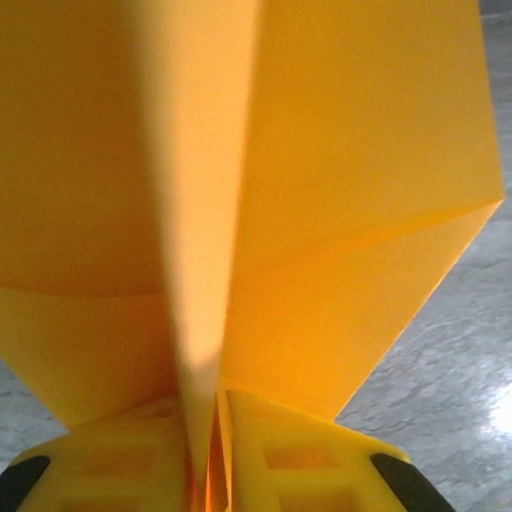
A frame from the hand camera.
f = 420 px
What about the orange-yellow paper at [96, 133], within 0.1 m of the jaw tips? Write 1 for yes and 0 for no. 1
